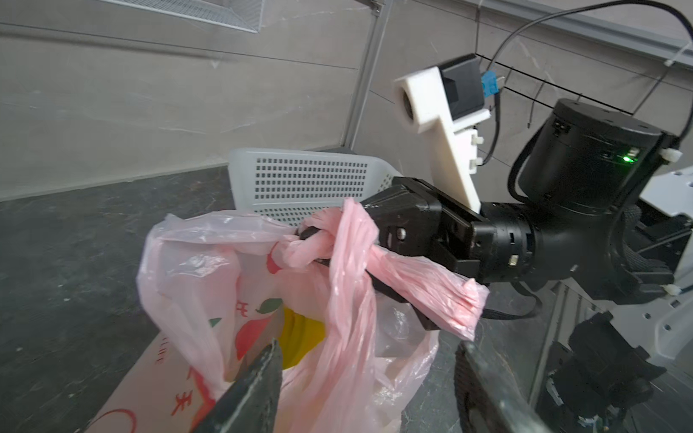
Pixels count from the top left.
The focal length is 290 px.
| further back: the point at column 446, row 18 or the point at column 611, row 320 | The point at column 446, row 18. |
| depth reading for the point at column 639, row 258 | 20.1 cm. |
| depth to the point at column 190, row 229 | 18.8 cm. |
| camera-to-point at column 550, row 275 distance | 19.3 cm. |
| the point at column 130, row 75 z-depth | 50.6 cm. |
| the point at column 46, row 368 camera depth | 32.0 cm. |
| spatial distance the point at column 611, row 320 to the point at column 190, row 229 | 46.3 cm. |
